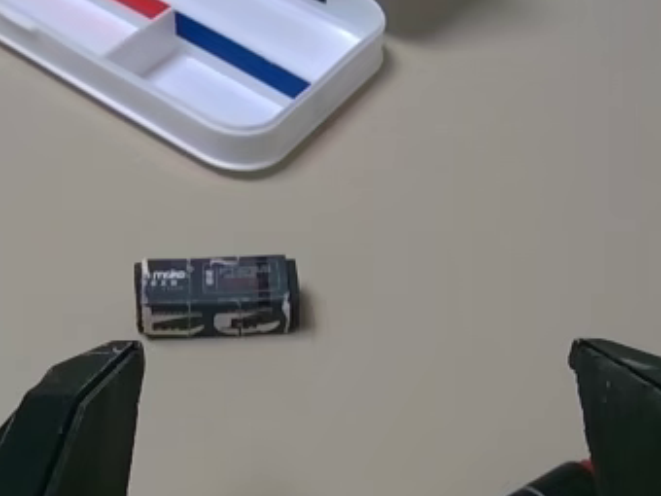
- longest extent of the stub @ x=197, y=296: 41 millimetres.
- the stub @ x=197, y=296 width, estimated: 20 millimetres.
